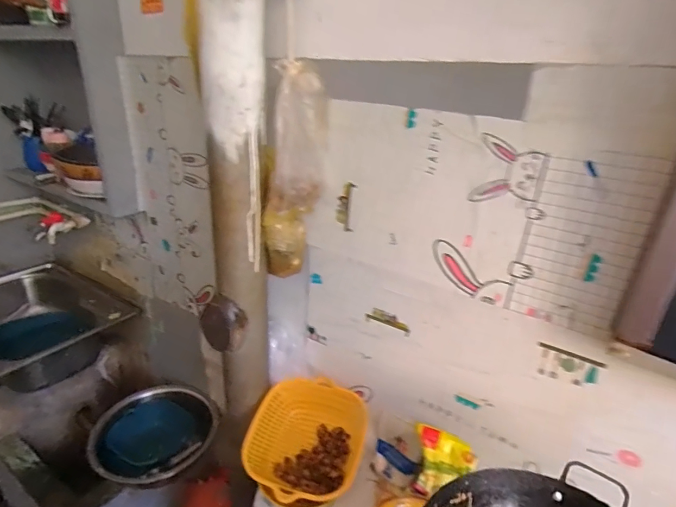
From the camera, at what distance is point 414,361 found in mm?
829

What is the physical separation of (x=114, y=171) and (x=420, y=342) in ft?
3.30

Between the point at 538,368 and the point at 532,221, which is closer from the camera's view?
the point at 532,221

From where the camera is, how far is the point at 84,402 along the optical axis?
1507 millimetres

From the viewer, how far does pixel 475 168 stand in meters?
0.65

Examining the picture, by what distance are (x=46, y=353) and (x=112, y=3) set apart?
108.4 cm

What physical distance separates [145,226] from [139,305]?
0.34 m

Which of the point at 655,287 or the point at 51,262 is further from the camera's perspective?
the point at 51,262

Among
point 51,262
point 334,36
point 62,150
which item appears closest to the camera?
point 334,36

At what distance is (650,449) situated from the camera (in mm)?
622

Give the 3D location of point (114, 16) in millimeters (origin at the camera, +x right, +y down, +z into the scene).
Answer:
(-596, -633, 1076)

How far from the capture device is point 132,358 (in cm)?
152.8

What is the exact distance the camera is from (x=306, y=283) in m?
0.93

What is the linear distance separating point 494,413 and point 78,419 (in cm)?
150.8

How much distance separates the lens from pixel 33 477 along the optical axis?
1489 mm

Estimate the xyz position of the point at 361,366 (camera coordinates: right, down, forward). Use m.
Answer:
(0.052, 0.254, 0.904)

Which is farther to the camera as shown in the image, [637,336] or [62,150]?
[62,150]

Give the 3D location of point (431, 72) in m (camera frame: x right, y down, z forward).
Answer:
(0.191, -0.370, 0.821)

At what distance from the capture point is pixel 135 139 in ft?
3.77

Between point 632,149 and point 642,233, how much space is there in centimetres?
11.2

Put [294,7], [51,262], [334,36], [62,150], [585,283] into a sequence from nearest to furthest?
1. [585,283]
2. [294,7]
3. [334,36]
4. [62,150]
5. [51,262]

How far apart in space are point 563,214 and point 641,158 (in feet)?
0.38

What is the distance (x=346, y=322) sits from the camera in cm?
88.2
